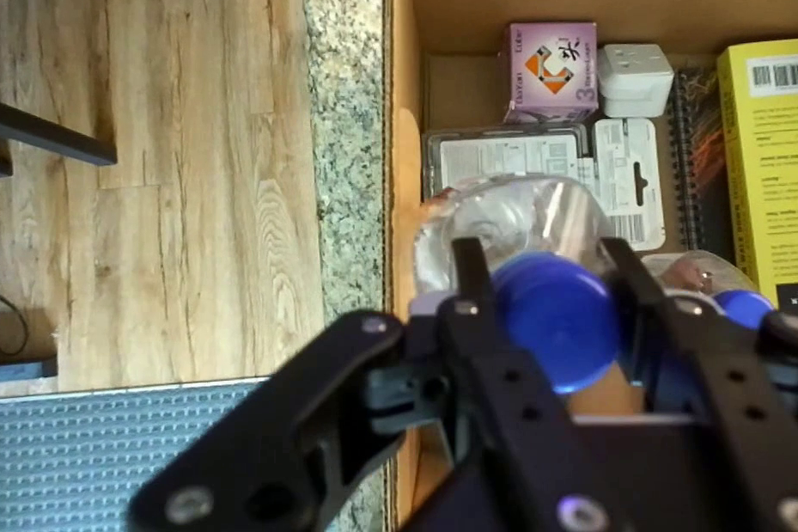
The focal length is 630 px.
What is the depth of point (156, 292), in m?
1.375
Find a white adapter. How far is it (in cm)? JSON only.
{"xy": [635, 69], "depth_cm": 44.9}
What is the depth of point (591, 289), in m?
0.147
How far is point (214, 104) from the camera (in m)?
1.408
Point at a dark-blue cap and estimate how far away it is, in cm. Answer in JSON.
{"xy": [554, 302], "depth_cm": 14.7}
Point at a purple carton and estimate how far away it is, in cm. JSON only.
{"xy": [551, 49], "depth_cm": 44.1}
